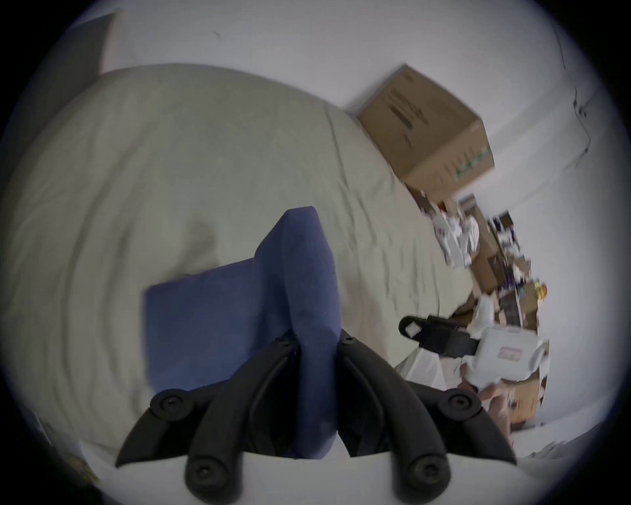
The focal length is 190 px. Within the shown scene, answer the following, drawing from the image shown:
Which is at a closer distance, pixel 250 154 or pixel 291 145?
pixel 250 154

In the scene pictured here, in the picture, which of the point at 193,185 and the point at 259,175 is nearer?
the point at 193,185

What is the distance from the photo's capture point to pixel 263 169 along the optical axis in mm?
331

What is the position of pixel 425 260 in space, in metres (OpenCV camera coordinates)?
(0.360, 0.024, 0.545)

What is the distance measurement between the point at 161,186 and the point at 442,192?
122.0cm

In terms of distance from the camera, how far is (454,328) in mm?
199

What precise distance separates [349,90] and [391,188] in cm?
71.3

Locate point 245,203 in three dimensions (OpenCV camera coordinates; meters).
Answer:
(-0.112, -0.079, 0.278)

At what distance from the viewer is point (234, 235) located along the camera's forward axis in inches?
9.70

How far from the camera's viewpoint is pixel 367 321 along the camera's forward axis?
1.013 feet

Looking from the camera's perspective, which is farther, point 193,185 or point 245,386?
point 193,185

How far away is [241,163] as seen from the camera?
12.11 inches

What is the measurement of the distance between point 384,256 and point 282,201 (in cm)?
26.0

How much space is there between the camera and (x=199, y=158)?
26.2 cm

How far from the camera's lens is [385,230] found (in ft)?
1.533

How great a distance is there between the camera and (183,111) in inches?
11.04

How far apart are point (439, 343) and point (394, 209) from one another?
1.497 feet

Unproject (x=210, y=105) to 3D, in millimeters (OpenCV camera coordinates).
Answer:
(-274, -387, 336)

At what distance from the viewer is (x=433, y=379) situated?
0.312 meters

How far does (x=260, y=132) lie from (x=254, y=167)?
14.4 centimetres

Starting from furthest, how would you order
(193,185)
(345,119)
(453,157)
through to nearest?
(345,119) → (453,157) → (193,185)

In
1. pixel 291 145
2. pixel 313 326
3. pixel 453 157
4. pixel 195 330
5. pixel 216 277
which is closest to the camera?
pixel 313 326

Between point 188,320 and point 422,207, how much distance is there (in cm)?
91.8
